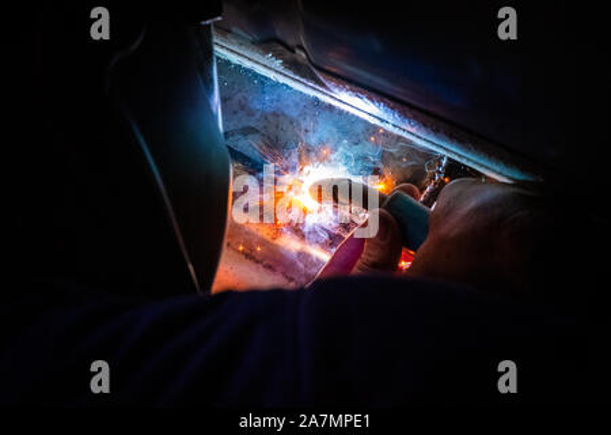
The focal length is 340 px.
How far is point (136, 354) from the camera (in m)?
0.235
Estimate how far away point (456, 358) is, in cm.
22.4
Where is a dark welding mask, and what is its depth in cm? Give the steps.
Position in the image: (124, 151)
Edge pixels: (116, 4), (126, 292)
Size in pixels = √((126 − 116)² + (292 − 4)²) = 288 px
Real size ≈ 27.0 cm
Depth = focal length × real size ÷ size in pixels = 340 × 27.0 ÷ 288 = 31.9 cm
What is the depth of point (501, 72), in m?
0.308
